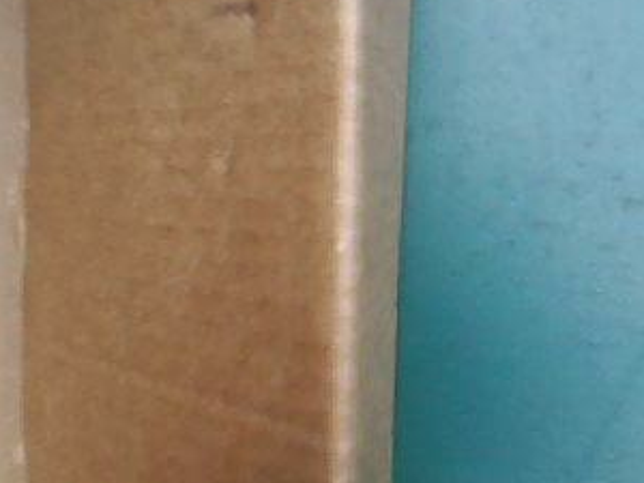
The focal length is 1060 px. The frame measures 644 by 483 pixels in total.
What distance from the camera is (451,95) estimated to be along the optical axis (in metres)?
0.23

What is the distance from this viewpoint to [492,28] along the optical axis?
0.23 metres

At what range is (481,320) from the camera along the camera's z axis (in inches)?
9.00

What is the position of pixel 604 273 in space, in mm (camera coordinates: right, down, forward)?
(60, 7, 226)

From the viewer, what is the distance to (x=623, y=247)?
0.23m

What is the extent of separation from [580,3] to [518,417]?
89 mm

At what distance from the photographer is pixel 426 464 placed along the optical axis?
9.04 inches

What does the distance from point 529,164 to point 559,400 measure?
5.1 centimetres

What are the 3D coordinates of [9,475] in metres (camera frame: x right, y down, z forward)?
(-0.071, 0.053, 0.240)

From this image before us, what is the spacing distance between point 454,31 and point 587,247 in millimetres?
55

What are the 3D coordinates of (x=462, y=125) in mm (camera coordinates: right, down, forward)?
(30, -25, 230)

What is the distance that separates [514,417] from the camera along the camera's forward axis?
0.23 metres

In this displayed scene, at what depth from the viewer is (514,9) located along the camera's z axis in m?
0.23

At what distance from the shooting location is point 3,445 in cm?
24.0

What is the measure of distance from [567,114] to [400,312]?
55 mm

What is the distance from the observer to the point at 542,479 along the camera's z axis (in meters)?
0.23
